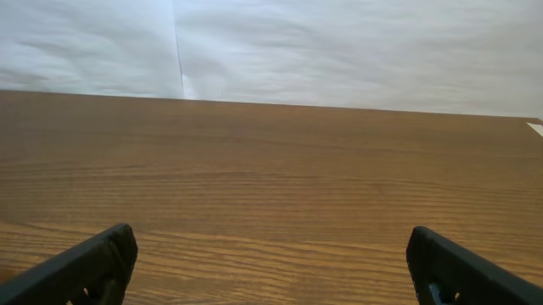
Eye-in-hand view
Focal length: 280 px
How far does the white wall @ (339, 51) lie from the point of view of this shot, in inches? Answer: Estimated at 22 inches.
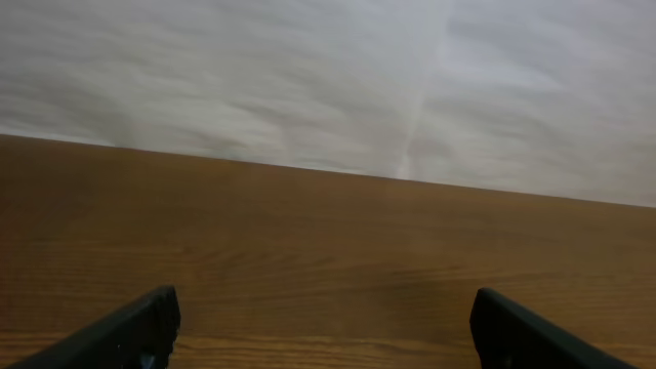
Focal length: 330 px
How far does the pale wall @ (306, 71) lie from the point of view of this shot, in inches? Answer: Estimated at 23 inches.
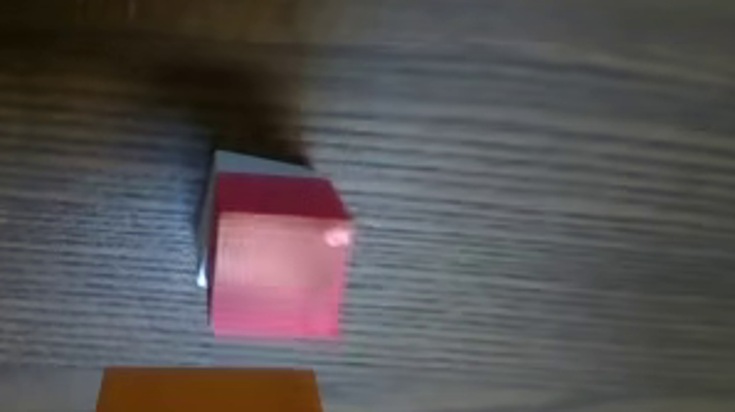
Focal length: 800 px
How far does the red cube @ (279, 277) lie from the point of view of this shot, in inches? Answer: Estimated at 6 inches.
